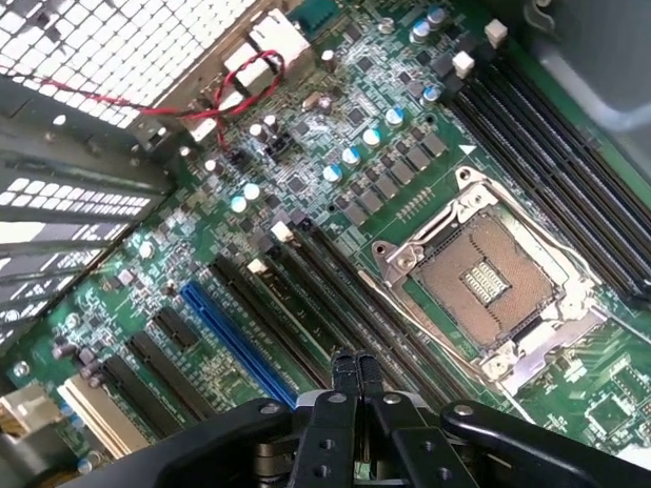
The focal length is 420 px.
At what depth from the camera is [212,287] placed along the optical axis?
0.22m

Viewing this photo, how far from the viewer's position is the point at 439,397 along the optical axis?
0.671 feet

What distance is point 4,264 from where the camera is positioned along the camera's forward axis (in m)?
0.16

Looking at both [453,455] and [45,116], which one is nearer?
[453,455]

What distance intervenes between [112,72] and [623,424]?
27.6cm

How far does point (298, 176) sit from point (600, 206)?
0.15 meters

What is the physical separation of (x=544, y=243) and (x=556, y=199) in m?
0.02

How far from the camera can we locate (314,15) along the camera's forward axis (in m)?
0.20

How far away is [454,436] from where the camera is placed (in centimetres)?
9.9

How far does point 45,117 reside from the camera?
0.14 meters

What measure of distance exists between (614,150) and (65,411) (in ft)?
1.02

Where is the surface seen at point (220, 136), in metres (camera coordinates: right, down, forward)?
(-0.046, -0.048, 0.183)

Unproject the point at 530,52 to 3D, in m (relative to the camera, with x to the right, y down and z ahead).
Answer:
(0.099, -0.093, 0.201)

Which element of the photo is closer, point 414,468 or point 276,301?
point 414,468

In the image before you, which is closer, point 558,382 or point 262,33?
point 262,33

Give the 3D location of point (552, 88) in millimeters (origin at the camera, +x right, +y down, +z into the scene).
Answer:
(111, -76, 202)

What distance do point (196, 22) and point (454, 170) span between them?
0.13 m

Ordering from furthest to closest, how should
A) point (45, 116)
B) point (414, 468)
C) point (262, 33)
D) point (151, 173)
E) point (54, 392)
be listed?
point (54, 392), point (151, 173), point (262, 33), point (45, 116), point (414, 468)

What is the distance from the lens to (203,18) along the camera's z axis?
15.9cm

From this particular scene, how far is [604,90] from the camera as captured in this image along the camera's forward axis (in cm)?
18.8

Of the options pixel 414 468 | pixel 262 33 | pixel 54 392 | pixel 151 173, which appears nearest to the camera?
pixel 414 468

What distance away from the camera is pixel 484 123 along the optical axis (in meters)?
0.20

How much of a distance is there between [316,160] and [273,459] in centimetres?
14.9
